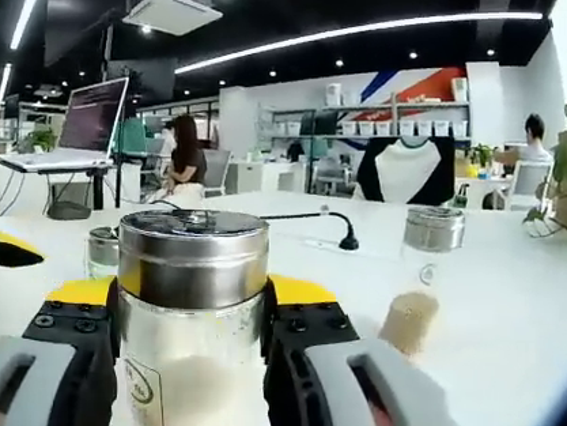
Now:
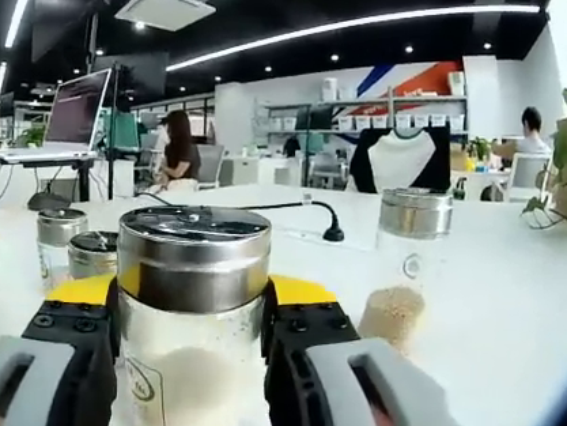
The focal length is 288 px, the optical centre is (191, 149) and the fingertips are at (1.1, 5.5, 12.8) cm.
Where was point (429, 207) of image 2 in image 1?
[446, 227]
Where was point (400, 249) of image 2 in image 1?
[418, 261]
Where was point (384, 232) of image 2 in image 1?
[407, 247]
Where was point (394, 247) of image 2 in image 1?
[414, 259]
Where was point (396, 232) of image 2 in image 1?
[417, 246]
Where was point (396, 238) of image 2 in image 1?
[416, 252]
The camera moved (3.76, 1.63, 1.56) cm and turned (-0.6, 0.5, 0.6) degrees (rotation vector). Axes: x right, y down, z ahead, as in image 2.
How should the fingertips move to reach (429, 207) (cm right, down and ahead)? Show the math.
Match in image 1: (446, 227)
Lens distortion: too large to triangulate
Depth by eye ~ 12.2 cm
Right of the camera ~ 13.8 cm
Down from the camera ~ 3.4 cm
Offset = (right, down, depth) - fingertips = (13.8, 3.4, 12.2) - (1.1, 5.5, 12.8) = (12.7, -2.1, -0.6) cm
Between the fingers? no
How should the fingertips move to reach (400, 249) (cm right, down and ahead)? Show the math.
Match in image 1: (418, 261)
Lens distortion: too large to triangulate
Depth by eye ~ 13.3 cm
Right of the camera ~ 12.7 cm
Down from the camera ~ 6.1 cm
Offset = (right, down, depth) - fingertips = (12.7, 6.1, 13.3) - (1.1, 5.5, 12.8) = (11.6, 0.6, 0.5) cm
Between the fingers? no
